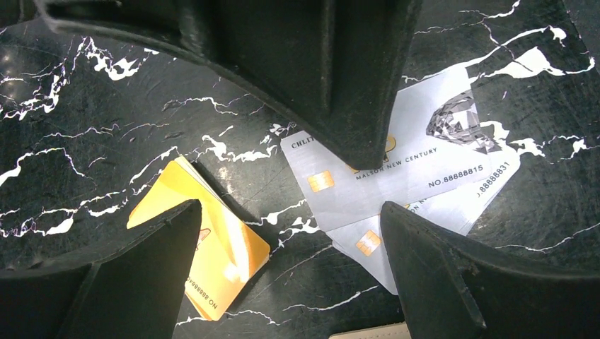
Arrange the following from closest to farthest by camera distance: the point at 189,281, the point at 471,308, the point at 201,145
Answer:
the point at 471,308 < the point at 189,281 < the point at 201,145

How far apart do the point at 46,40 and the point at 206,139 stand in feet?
0.606

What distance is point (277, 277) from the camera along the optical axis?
175 millimetres

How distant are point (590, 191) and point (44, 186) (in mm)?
343

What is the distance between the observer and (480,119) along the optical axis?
0.155 m

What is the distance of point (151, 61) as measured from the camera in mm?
220

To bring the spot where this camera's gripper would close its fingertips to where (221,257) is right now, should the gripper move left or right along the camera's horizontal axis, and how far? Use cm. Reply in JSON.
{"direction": "left", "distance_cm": 3.9}

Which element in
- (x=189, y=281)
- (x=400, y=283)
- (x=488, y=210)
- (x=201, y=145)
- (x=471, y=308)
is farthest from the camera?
(x=201, y=145)

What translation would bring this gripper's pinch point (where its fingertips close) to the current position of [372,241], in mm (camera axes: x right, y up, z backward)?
(43, -18, -9)

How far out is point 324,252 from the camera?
16.9 cm

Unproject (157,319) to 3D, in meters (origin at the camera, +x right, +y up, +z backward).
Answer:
(-0.047, -0.050, -0.103)

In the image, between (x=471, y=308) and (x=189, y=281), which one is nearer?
(x=471, y=308)

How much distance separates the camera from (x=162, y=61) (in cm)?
21.7

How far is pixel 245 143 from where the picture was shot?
0.191 meters

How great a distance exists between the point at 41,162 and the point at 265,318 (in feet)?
0.706

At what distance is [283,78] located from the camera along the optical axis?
0.089 metres

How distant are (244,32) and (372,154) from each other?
61 millimetres

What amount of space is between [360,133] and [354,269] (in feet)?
0.290

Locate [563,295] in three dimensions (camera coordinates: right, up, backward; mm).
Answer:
(44, -20, -50)

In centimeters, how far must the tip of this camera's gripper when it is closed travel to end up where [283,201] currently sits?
3.0

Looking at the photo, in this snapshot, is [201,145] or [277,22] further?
[201,145]

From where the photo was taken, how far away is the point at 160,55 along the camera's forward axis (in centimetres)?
21.8

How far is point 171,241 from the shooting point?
0.115m

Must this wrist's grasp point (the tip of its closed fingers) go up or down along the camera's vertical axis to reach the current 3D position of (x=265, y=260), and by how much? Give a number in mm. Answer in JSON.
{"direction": "down", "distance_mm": 31}

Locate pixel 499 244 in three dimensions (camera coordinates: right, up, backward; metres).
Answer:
(0.099, -0.035, -0.146)

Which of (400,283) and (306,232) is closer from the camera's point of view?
(400,283)

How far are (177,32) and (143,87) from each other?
168mm
